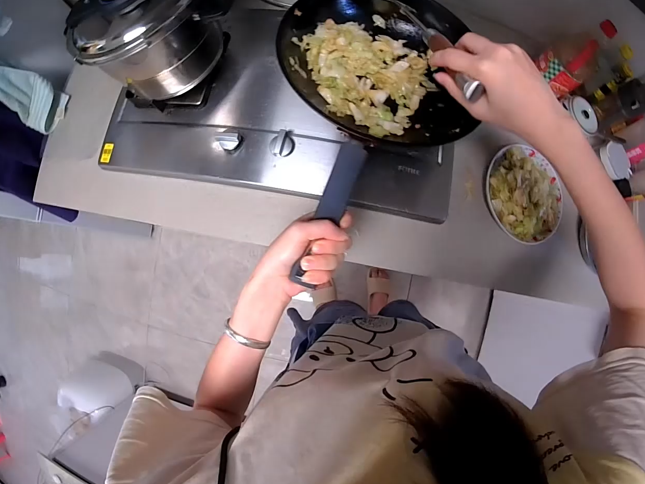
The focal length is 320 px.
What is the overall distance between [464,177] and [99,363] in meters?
1.884

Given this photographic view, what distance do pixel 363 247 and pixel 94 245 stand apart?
5.233 ft

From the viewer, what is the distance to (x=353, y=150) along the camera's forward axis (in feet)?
1.218

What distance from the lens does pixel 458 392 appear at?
0.221m

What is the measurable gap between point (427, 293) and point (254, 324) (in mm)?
1263

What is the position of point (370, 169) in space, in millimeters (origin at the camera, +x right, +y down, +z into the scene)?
(81, -123, 527)

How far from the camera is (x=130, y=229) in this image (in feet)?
4.670

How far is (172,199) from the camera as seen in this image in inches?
21.66

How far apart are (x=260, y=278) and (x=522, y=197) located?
1.592 feet

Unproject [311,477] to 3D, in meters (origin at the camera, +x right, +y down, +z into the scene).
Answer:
(-0.006, 0.158, 0.172)

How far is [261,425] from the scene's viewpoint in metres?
0.227

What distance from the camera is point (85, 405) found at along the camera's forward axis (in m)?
0.982

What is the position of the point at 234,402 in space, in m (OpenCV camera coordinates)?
(-0.106, 0.193, 0.339)

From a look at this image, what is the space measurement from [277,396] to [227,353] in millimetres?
110

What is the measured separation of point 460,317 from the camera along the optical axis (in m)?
1.481

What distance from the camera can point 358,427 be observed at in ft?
0.692

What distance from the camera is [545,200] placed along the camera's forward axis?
0.510m

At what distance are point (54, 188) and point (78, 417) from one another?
99.2 cm
